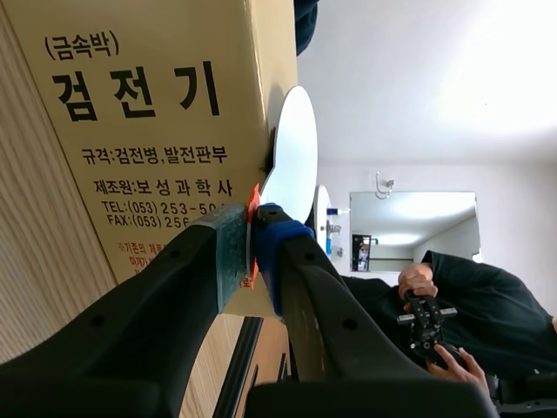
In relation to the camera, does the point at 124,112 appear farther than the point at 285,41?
No

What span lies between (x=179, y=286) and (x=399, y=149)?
243.1 cm

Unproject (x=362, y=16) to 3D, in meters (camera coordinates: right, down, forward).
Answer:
(0.299, -0.727, 1.283)

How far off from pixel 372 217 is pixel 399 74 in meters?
1.309

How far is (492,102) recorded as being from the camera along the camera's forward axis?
5.680 feet

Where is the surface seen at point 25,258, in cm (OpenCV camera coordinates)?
(-11.3, 2.2, 14.7)

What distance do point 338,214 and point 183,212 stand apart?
8.208 ft

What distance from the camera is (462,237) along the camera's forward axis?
2554 millimetres

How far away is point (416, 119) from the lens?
77.02 inches

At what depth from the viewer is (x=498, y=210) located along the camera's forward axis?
7.796ft

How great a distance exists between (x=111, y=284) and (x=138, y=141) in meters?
0.098

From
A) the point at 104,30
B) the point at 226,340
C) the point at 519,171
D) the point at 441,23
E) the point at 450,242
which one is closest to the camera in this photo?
the point at 104,30

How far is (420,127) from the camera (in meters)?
2.039

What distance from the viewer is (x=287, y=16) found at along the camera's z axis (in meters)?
0.181

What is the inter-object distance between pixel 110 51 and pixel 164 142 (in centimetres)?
4.0

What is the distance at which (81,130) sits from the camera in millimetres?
155

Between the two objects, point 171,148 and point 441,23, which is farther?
point 441,23

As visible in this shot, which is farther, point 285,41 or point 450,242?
point 450,242

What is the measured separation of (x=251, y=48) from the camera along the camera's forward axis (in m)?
0.125

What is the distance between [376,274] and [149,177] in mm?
2711

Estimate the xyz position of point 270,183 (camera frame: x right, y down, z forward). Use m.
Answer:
(-0.006, -0.010, 0.150)

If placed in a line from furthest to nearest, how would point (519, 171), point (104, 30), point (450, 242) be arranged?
point (450, 242) → point (519, 171) → point (104, 30)

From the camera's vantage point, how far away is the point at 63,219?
0.546 ft
